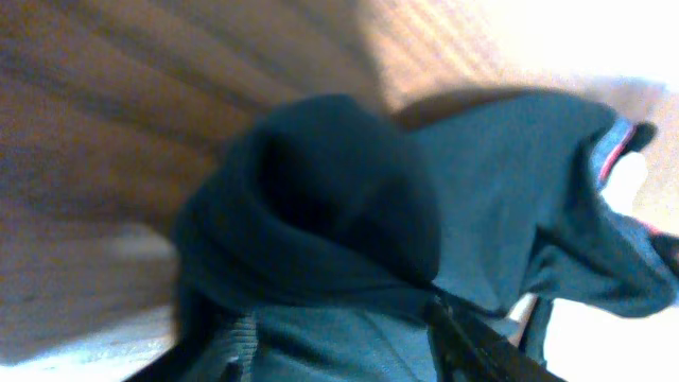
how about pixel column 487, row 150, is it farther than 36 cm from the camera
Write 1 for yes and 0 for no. 0
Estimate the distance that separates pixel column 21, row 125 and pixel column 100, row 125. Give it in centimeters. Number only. 1
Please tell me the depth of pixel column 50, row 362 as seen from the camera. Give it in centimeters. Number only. 8
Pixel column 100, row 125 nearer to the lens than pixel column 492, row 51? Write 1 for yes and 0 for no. 1
